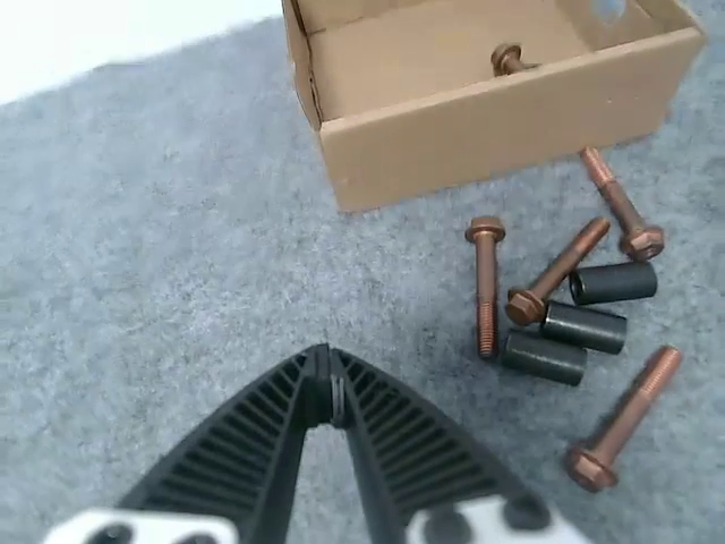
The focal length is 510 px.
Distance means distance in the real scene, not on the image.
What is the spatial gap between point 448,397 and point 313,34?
291mm

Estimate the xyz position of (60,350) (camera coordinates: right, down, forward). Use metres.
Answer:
(-0.165, 0.043, 0.282)

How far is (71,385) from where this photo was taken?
0.270 meters

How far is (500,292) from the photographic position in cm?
26.3

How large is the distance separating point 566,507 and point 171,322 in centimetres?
21.3

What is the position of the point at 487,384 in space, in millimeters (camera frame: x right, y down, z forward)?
(60, 53, 241)

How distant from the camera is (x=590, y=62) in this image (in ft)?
0.790

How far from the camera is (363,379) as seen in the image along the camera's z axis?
11.5 cm

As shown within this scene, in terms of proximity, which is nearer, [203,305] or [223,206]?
[203,305]

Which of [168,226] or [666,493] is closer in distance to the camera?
[666,493]

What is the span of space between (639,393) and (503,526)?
0.180 m

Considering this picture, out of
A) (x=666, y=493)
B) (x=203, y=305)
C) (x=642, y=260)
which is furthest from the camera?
(x=203, y=305)

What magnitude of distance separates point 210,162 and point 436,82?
0.161 m

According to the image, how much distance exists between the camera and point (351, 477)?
0.753 ft

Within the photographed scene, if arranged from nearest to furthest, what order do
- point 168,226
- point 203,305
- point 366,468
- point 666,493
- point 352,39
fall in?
point 366,468, point 666,493, point 203,305, point 168,226, point 352,39

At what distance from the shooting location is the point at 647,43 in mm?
241

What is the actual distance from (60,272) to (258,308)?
13.0 cm

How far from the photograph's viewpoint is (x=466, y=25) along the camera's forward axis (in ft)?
1.215

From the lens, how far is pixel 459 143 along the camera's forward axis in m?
0.269

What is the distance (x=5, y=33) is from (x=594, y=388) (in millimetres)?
458

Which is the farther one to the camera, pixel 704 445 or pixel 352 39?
pixel 352 39

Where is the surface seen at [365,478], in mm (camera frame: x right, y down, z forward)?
(1, 37, 91)

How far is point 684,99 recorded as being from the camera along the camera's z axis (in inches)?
12.14
